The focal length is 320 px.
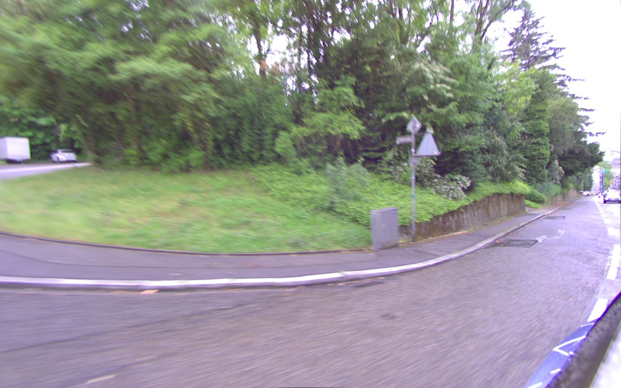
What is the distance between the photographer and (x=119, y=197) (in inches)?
350

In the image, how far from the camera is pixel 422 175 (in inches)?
523

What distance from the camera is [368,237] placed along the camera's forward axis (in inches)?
353

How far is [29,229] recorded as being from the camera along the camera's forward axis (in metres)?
6.83

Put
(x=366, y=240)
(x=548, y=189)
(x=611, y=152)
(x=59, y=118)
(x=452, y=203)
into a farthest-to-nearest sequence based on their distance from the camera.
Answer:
(x=611, y=152) → (x=548, y=189) → (x=59, y=118) → (x=452, y=203) → (x=366, y=240)

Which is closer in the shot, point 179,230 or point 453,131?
point 179,230

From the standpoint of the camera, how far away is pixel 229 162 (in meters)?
12.2

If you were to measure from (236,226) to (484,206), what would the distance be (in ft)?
40.2

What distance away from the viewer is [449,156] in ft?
42.5

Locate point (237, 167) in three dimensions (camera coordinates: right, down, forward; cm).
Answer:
(-259, -83, 1202)

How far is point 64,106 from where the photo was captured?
1233cm

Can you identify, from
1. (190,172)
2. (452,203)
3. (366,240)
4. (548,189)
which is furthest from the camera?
(548,189)

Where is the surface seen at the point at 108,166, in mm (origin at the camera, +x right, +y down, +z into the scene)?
(-7869, -929, 12743)

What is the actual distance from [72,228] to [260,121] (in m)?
6.84

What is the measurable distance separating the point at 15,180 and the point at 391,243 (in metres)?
12.3

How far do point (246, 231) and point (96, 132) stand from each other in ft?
31.2

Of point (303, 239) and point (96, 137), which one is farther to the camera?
point (96, 137)

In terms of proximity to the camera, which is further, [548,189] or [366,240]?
[548,189]

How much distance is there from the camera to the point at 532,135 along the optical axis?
33.6 m

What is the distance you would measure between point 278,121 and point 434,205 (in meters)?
6.15

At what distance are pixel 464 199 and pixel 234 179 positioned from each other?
907 centimetres

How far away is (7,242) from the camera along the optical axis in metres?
6.29

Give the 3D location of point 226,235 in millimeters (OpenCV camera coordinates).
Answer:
(-1797, 977, 7245)
